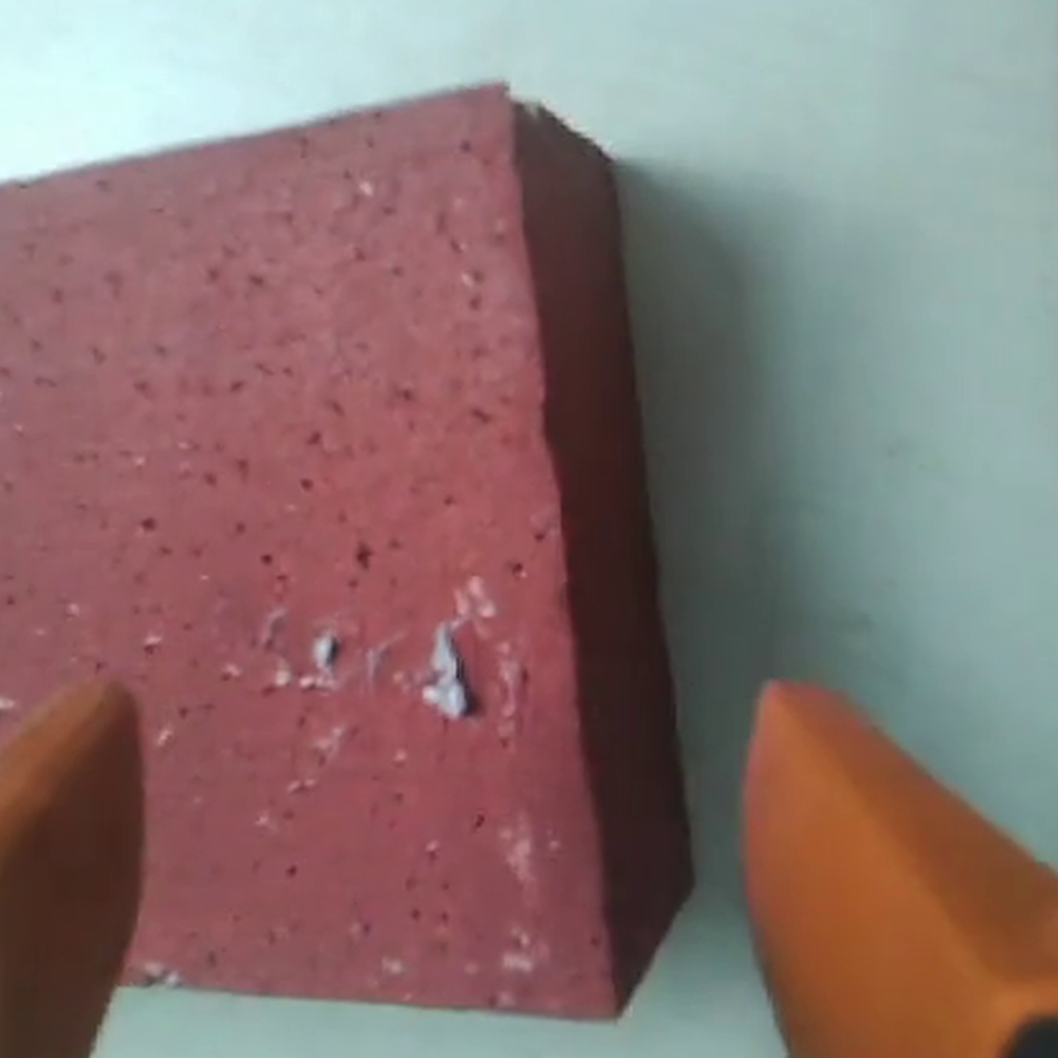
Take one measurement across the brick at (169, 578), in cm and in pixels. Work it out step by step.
Physical size: about 11.8 cm
Edges: (169, 154), (169, 980)
Apparent size = 980 - 154 = 826 px
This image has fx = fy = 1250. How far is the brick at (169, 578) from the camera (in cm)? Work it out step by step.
Depth = focal length * physical size / apparent size = 1250 * 11.8 / 826 = 17.9 cm
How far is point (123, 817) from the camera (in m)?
0.111
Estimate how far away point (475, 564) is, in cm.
16.0
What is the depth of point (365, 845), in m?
0.169
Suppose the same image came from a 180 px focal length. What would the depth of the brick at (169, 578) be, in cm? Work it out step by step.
Depth = focal length * physical size / apparent size = 180 * 11.8 / 826 = 2.6 cm
